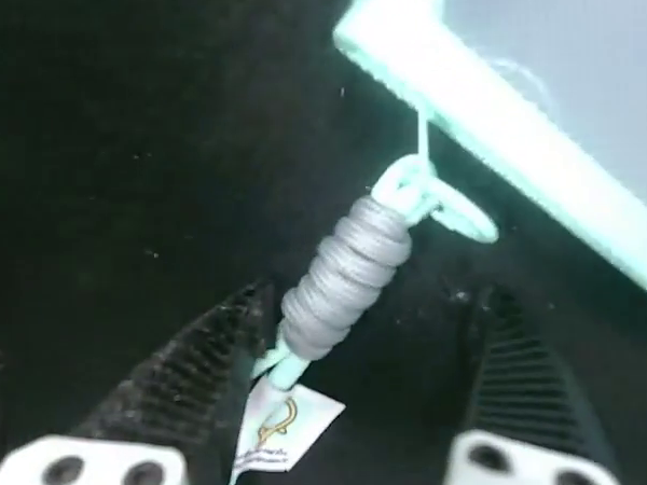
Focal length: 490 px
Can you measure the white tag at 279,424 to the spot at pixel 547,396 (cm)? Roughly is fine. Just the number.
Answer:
7
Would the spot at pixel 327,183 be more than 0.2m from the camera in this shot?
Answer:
No
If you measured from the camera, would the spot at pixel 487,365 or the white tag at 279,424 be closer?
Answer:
spot at pixel 487,365
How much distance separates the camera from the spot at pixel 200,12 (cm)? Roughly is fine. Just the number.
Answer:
10
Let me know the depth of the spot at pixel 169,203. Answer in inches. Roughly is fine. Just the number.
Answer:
5
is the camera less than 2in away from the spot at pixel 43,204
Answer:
No
